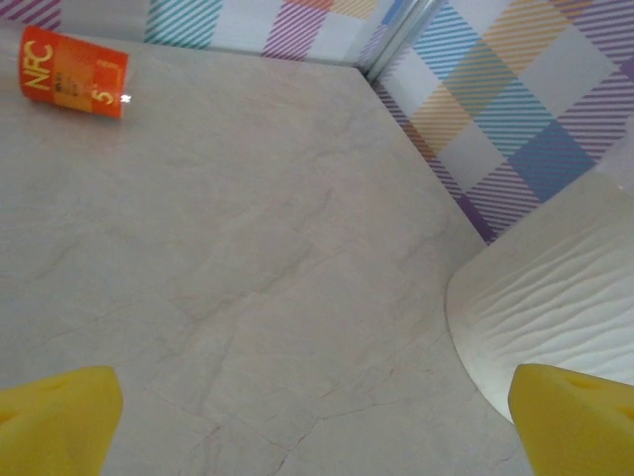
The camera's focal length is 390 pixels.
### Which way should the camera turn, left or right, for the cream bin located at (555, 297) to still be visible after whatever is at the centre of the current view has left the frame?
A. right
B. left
A

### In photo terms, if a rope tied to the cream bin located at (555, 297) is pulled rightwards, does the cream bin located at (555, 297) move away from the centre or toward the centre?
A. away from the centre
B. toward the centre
A

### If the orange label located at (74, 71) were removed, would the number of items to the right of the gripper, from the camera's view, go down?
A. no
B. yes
A

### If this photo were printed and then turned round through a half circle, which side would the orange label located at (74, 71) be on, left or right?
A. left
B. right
B

